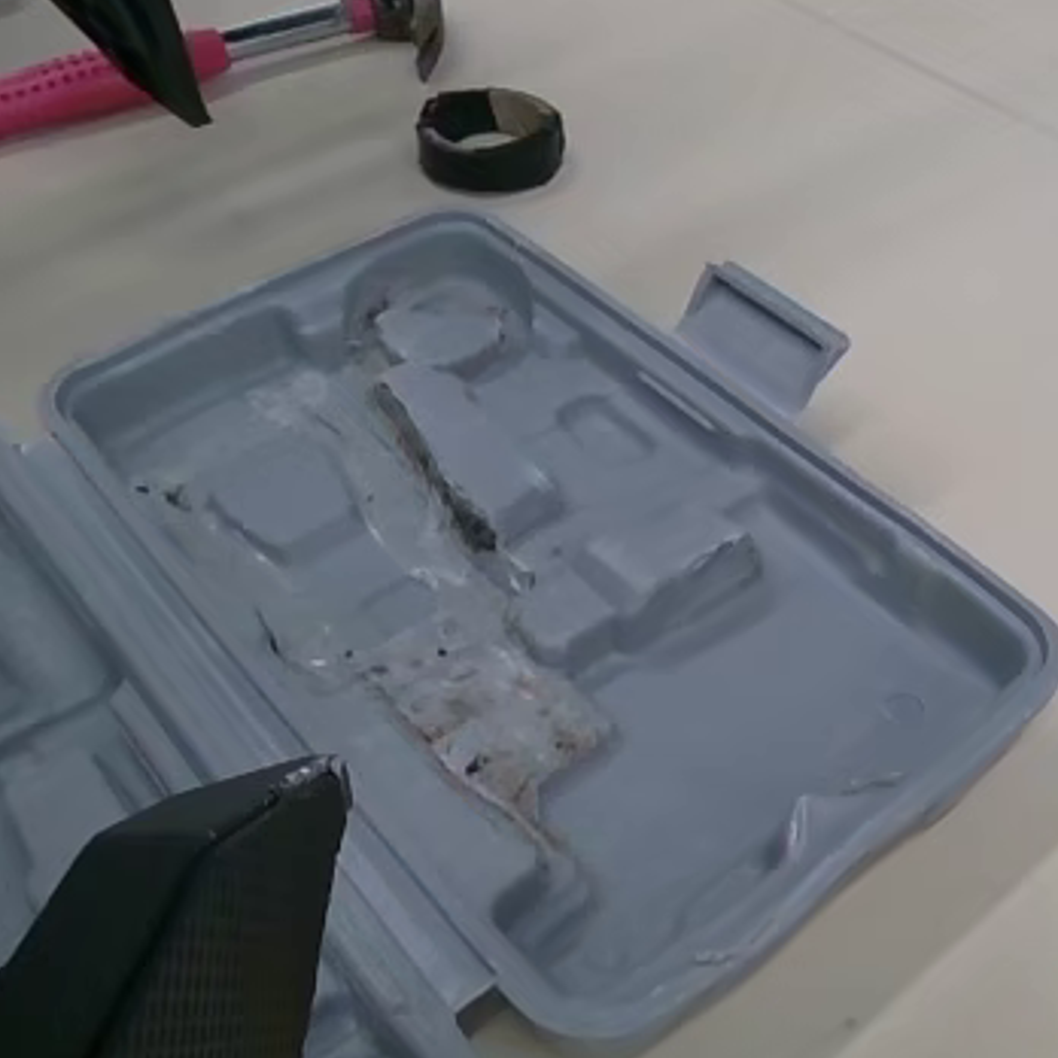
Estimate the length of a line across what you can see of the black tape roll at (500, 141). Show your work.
Real span ≈ 4.2 cm
Edge pixels: (421, 141), (563, 141)
Apparent span = 563 - 421 = 142 px
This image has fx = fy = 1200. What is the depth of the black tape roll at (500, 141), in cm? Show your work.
Depth = focal length · real span / apparent span = 1200 · 4.2 / 142 = 35.5 cm
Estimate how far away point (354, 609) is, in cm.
24.4
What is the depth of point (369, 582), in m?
0.249
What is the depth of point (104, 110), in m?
0.375
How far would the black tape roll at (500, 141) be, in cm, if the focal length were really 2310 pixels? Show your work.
Depth = focal length · real span / apparent span = 2310 · 4.2 / 142 = 68.3 cm
